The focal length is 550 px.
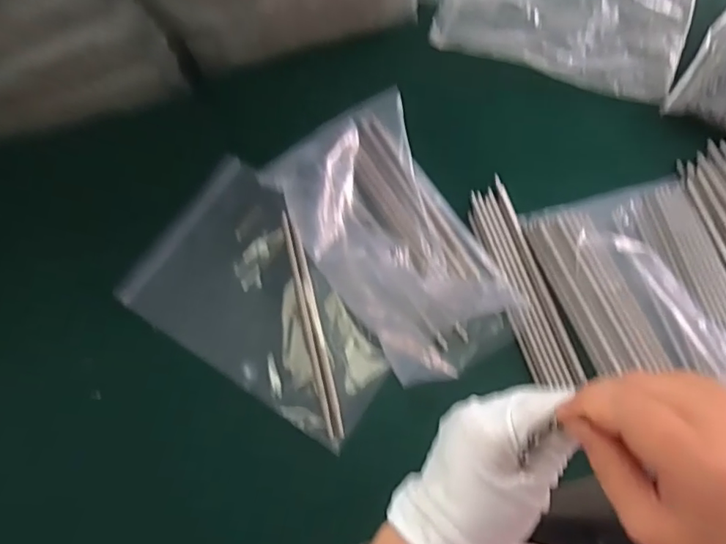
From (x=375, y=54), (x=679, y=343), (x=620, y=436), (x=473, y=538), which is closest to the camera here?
(x=620, y=436)

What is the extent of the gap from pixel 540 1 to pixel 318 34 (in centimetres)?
27.8

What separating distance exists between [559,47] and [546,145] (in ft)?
0.385

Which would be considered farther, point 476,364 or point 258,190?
point 258,190

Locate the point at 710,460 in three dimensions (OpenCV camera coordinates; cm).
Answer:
(13.6, 7.4, 20.9)

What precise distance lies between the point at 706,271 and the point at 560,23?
34.0 cm

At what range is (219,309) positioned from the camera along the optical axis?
0.613 metres

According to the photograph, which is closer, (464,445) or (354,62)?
(464,445)

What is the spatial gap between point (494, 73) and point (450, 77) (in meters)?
0.054

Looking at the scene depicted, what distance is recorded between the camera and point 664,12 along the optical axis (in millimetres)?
623

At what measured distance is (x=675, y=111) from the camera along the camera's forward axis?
0.580 m

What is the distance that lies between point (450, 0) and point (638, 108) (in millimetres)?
263

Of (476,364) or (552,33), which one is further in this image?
(552,33)

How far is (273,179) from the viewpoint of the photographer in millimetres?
622

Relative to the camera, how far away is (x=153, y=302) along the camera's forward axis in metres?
0.619

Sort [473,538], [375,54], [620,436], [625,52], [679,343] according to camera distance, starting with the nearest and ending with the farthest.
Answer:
1. [620,436]
2. [473,538]
3. [679,343]
4. [625,52]
5. [375,54]

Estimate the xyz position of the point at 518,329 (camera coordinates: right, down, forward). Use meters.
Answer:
(0.156, 0.057, 0.545)

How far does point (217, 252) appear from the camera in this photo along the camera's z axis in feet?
2.048

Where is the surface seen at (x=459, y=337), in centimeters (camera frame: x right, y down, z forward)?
(9.8, 6.5, 55.4)

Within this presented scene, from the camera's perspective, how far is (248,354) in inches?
23.56

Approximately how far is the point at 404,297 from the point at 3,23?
0.464 m

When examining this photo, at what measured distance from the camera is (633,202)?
0.560 metres

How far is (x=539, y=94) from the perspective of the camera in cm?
63.4
